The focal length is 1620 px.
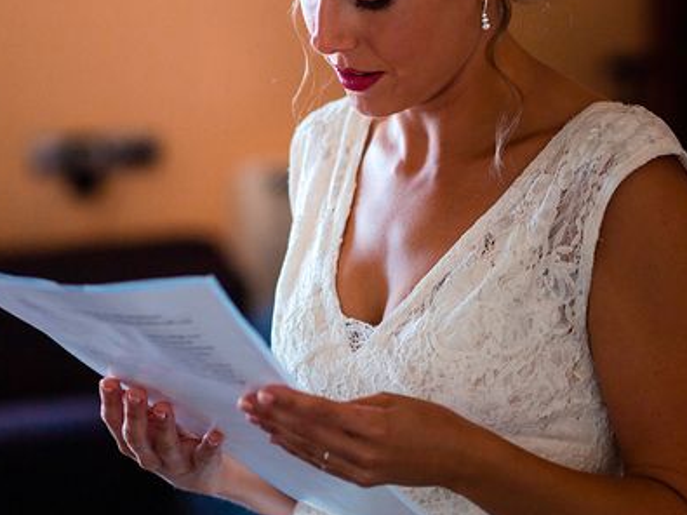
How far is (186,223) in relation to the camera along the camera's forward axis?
11.9ft

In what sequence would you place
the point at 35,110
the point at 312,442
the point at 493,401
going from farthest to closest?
the point at 35,110 → the point at 493,401 → the point at 312,442

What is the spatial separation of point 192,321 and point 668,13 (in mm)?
3020

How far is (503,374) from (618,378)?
0.10 metres

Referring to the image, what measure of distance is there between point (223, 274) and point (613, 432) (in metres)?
2.05

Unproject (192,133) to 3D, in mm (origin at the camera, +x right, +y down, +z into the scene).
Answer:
(-336, -276, 3584)

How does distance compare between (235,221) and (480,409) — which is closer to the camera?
(480,409)

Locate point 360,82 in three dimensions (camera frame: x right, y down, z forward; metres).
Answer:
(0.01, -0.13, 1.24)

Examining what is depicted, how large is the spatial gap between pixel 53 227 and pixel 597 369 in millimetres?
2479

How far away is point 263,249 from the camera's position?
139 inches

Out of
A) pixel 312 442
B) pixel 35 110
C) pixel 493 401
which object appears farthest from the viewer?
pixel 35 110

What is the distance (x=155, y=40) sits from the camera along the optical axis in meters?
3.51

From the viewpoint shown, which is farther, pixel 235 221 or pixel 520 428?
pixel 235 221

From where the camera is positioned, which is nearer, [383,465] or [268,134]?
[383,465]

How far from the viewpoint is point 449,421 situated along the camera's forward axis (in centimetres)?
107

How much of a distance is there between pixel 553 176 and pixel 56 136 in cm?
240

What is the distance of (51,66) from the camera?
3.45 meters

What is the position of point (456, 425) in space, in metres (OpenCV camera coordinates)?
(0.08, 0.11, 1.08)

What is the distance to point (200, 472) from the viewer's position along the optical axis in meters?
1.31

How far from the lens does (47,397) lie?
10.3 ft

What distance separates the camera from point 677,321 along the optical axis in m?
1.14

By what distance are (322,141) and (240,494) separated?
0.33 meters

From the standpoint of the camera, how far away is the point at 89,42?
3463mm
